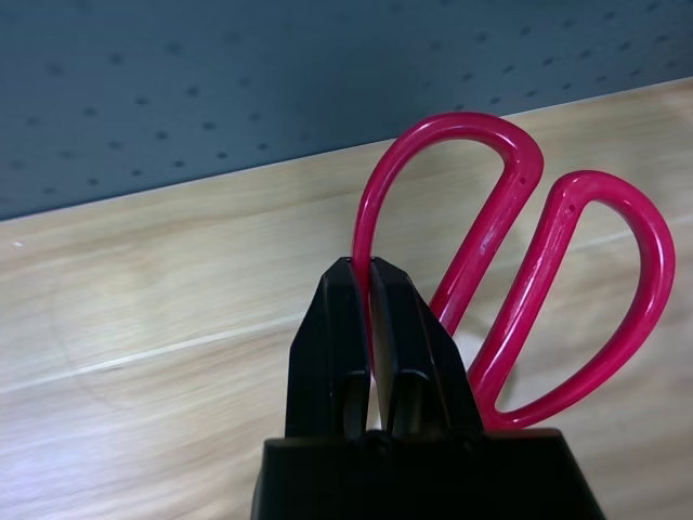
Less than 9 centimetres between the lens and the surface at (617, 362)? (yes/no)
No.
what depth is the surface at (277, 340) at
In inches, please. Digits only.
9.2
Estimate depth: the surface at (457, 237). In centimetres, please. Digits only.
25.4
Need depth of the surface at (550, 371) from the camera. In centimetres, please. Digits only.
22.6
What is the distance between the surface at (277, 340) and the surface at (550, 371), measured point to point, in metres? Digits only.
0.148
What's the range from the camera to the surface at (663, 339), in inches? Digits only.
8.9
